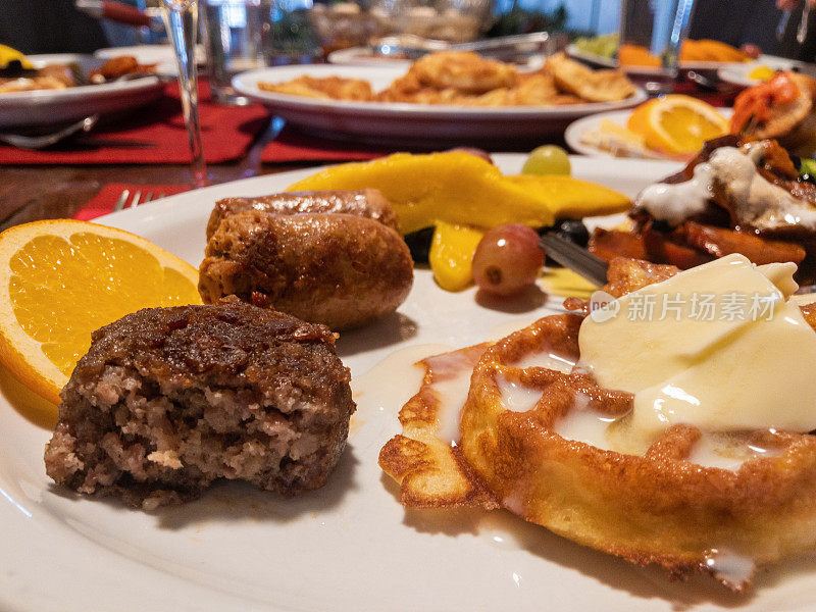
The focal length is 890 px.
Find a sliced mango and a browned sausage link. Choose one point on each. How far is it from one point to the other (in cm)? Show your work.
Sliced mango: at (466, 192), depth ~ 28.5 cm
Browned sausage link: at (309, 265), depth ~ 22.0 cm
Difference in the image plane ~ 5.0 cm
Depth difference = 28.5 - 22.0 = 6.5 cm
Straight-line distance = sqrt(difference in the image plane**2 + depth difference**2) = sqrt(5.0**2 + 6.5**2) = 8.2 cm
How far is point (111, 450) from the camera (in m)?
0.173
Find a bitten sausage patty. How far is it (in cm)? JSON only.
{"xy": [201, 404], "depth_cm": 17.3}
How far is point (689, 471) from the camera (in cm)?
16.3
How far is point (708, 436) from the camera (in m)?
0.172
